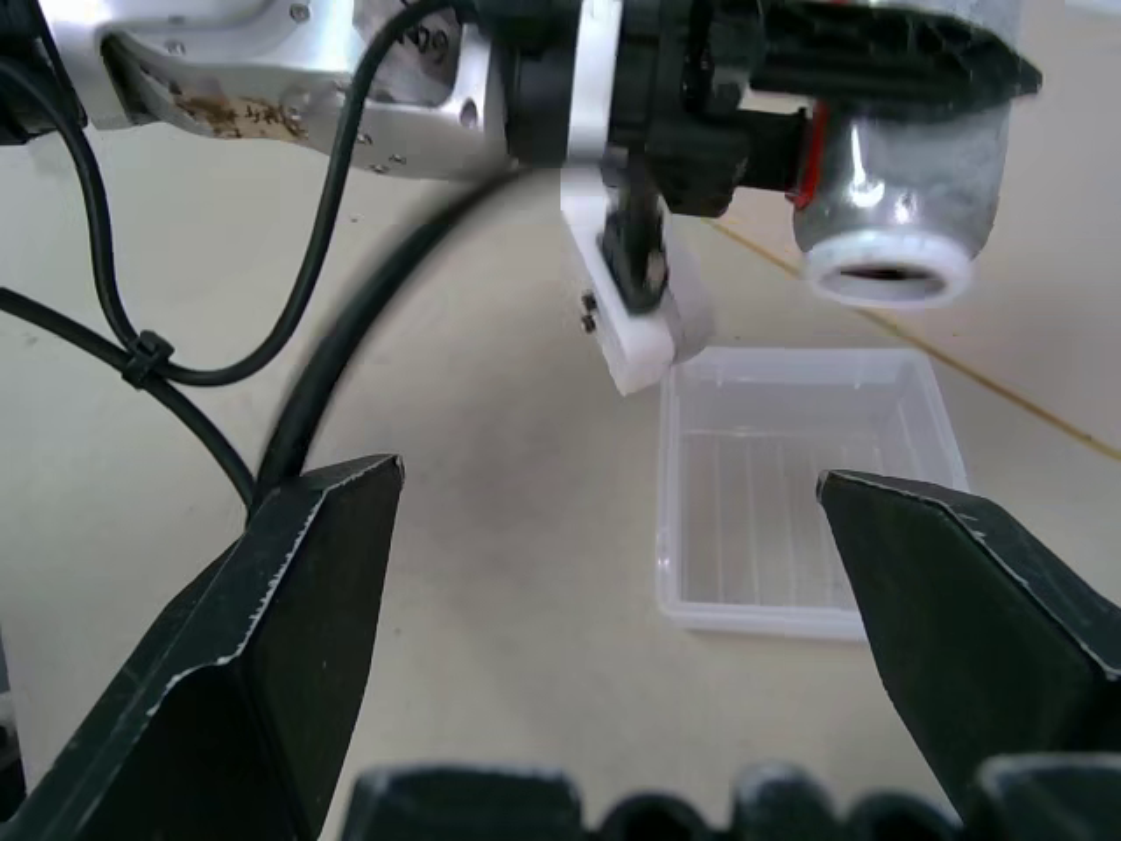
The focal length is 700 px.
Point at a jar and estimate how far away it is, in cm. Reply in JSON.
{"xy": [897, 190], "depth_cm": 15.3}
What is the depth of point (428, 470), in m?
0.295
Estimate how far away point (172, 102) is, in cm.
19.9
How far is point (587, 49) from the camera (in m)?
0.155
